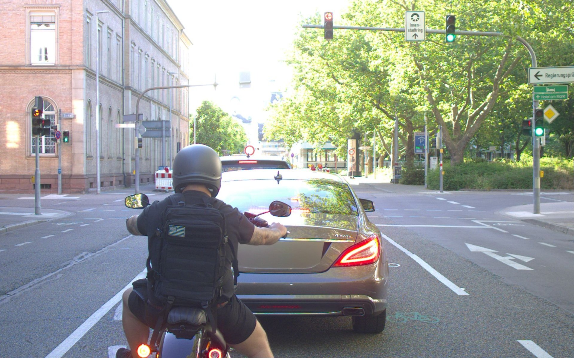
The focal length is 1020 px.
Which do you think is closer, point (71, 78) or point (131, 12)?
point (71, 78)

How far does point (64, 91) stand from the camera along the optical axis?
159ft

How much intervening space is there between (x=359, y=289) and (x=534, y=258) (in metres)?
9.41

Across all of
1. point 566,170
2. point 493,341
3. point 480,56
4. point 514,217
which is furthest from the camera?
point 480,56

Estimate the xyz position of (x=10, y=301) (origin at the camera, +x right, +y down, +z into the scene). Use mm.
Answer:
(-3124, 1424, 11657)

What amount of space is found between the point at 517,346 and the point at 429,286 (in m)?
4.06

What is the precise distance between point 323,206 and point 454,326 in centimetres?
180

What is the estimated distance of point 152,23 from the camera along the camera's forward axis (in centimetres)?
6740

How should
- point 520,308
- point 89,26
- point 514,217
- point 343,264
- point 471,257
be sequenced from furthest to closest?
point 89,26 > point 514,217 > point 471,257 > point 520,308 > point 343,264

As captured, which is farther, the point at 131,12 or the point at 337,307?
the point at 131,12

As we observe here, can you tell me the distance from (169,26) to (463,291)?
6646 centimetres

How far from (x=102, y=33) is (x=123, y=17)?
243 inches

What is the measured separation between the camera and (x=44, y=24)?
4879cm

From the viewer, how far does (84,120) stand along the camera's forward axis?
4828 centimetres

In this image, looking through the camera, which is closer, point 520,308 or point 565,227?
point 520,308

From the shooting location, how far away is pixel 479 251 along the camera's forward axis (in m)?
17.8

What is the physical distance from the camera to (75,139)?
47.9 metres

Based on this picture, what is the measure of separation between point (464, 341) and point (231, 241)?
4362 millimetres

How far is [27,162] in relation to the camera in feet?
159

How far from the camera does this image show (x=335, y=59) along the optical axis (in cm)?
7540

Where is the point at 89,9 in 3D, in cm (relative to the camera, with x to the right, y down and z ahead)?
(-921, -776, 4823)

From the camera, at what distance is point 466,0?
172 ft

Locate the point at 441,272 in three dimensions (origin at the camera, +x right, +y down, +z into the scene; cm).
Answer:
(216, 134, 1416)
